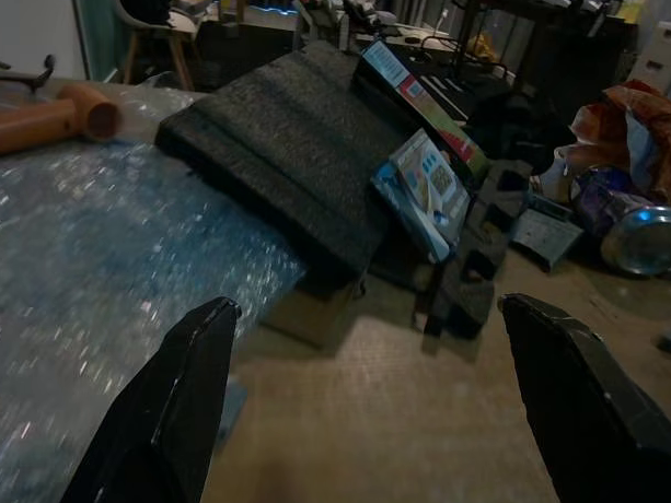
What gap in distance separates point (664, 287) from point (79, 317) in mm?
411

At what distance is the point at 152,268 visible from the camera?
0.223m

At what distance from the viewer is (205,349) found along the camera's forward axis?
0.279 ft

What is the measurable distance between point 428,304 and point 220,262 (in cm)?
13.3

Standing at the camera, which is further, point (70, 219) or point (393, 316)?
point (393, 316)

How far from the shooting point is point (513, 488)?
0.196 m

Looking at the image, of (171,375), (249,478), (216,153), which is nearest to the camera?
(171,375)

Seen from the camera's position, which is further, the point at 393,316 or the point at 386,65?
the point at 386,65

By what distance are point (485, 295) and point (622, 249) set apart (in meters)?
0.152

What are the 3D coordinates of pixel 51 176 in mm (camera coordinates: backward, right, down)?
(-214, -137, -36)

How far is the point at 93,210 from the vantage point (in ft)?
0.709

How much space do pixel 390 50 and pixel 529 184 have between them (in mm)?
168

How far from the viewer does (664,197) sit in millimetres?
367

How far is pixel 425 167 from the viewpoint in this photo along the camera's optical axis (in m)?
0.319

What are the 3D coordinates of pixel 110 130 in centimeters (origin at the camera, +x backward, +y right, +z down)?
(-41.1, -20.9, -11.2)

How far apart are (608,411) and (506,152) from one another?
40.0cm

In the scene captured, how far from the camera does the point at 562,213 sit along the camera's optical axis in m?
0.383

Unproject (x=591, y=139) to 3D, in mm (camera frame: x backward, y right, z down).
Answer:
(-422, 246, -108)

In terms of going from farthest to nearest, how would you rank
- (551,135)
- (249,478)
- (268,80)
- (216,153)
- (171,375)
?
(551,135), (268,80), (216,153), (249,478), (171,375)

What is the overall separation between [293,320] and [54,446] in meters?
0.131

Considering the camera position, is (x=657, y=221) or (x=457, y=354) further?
(x=657, y=221)

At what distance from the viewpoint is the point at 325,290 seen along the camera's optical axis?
28.1 centimetres

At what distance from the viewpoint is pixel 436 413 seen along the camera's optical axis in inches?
8.82
